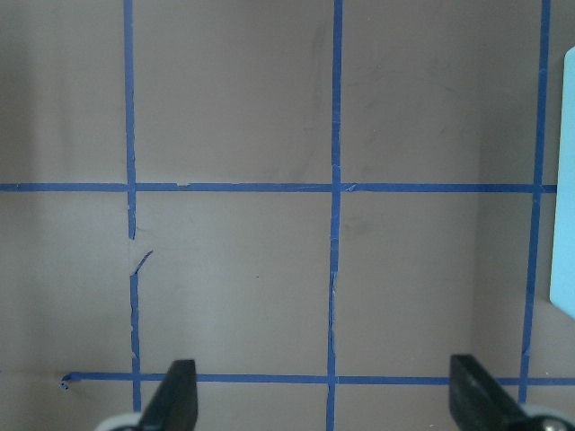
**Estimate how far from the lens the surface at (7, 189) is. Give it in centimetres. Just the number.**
51.1

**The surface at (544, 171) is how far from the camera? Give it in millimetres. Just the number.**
493

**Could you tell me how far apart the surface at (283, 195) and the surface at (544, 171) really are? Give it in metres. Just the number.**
0.310

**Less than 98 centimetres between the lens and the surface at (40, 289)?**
yes

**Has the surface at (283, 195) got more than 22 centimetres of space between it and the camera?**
yes

